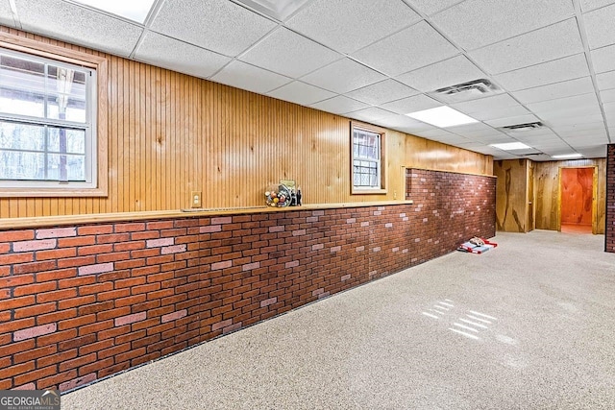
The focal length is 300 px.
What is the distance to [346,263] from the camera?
4438 millimetres

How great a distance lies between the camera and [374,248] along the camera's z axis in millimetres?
4906

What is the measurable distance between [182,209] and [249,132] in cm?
117

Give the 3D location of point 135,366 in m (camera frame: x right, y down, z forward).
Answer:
(-1.46, 1.37, 2.54)

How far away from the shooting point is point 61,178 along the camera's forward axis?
7.97 ft

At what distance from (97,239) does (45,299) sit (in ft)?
1.67

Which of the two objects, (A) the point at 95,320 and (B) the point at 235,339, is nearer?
(A) the point at 95,320

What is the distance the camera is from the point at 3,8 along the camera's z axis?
1.90 m

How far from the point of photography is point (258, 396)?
2.16 metres

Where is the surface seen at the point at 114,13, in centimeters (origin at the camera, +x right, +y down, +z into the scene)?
(-127, -126, 197)

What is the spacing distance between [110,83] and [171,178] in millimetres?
927

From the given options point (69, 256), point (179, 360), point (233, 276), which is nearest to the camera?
point (69, 256)

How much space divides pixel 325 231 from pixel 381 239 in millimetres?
1378

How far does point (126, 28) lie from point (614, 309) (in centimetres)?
589

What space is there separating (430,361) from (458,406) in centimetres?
54

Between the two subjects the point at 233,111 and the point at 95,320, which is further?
the point at 233,111

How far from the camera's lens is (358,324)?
3289 millimetres

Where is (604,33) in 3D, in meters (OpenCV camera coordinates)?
(2.13, -1.23, 2.14)

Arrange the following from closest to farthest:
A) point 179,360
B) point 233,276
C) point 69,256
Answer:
point 69,256, point 179,360, point 233,276

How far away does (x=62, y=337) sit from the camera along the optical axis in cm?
222

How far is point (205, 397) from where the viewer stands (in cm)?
215

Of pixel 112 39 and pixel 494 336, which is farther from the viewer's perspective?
pixel 494 336

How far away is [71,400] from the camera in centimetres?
213
